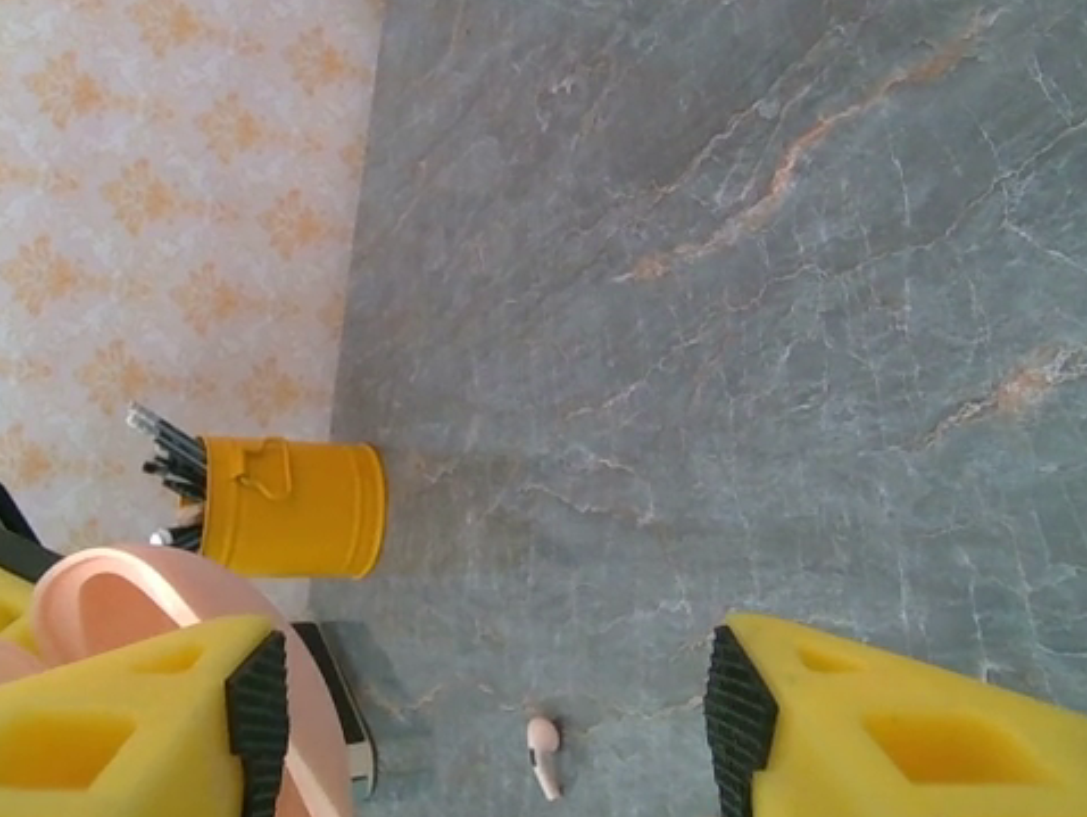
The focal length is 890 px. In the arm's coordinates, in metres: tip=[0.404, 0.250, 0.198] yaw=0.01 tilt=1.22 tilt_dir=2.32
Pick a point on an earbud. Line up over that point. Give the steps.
Earbud: pixel (542, 731)
Going straight down, the gripper lands: right of the image
Gap right in the image ≈ -0.272 m
Gap up in the image ≈ -0.046 m
Image right, in the arm's axes = (cos(yaw), sin(yaw)) = (cos(0.01), sin(0.01)) = (1.000, 0.010)
Image up, in the arm's axes = (-sin(yaw), cos(yaw)) = (-0.010, 1.000)
Move = gap right × image right + gap up × image up = -0.272 × (1.000, 0.010) + (-0.046) × (-0.010, 1.000) = (-0.272, -0.049) m
New position = tip + move = (0.404, 0.250) + (-0.272, -0.049) = (0.132, 0.201) m
Distance to move = √((-0.272)² + (-0.049)²) = 0.276 m
Lined up before moving (within 0.02 m)? 0.276 ≥ 0.02, so no
